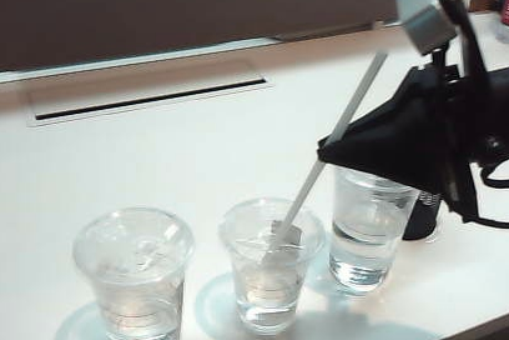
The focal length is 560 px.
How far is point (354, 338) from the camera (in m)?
0.556
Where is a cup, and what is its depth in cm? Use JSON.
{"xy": [132, 253], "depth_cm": 45.6}
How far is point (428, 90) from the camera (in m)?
0.365
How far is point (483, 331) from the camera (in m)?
0.586
